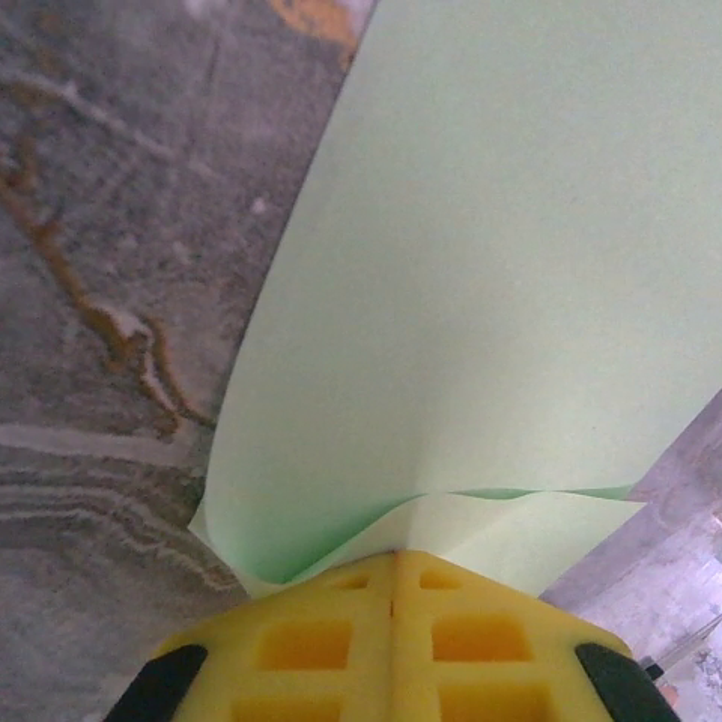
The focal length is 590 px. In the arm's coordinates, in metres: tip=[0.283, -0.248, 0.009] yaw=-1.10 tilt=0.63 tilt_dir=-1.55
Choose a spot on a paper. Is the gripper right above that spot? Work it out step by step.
Paper: at (551, 271)
Going straight down, the gripper lands at: (382, 578)
Gap right in the image ≈ 0.024 m
Gap up in the image ≈ 0.049 m
Image right, in the arm's axes = (cos(yaw), sin(yaw)) = (cos(-1.10), sin(-1.10)) = (0.454, -0.891)
Image up, in the arm's axes = (-sin(yaw), cos(yaw)) = (0.891, 0.454)
Move = gap right × image right + gap up × image up = 0.024 × (0.454, -0.891) + 0.049 × (0.891, 0.454) = (0.055, 0.001) m
Target = tip + move = (0.283, -0.248) + (0.055, 0.001) = (0.338, -0.247) m
Distance to move = √(0.055² + 0.001²) = 0.055 m
Lined up (within 0.02 m)? 0.055 ≥ 0.02, so no
